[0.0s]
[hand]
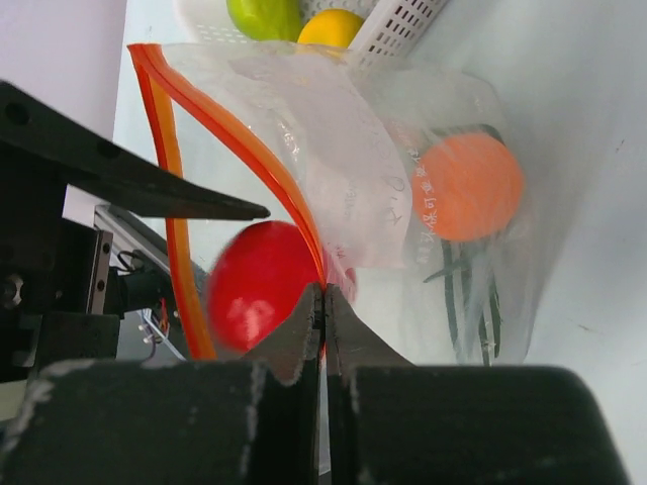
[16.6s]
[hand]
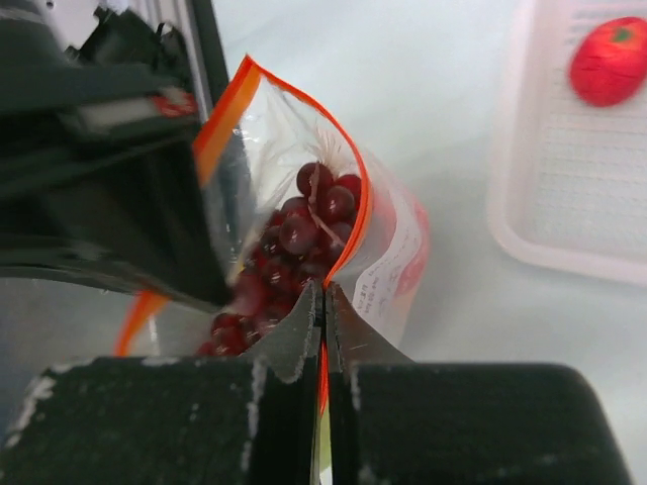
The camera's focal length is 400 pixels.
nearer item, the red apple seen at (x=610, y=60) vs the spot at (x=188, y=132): the spot at (x=188, y=132)
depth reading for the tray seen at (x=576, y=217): 36.2 cm
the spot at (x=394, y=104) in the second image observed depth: 44.0 cm
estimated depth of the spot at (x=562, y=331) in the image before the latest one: 29.5 cm
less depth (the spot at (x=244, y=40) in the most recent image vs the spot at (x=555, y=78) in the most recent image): the spot at (x=555, y=78) in the most recent image
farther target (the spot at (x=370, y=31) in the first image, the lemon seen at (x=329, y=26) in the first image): the lemon seen at (x=329, y=26) in the first image
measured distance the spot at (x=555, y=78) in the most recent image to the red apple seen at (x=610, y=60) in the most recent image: 6.5 cm
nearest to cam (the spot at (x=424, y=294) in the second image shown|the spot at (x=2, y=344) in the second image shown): the spot at (x=424, y=294) in the second image shown
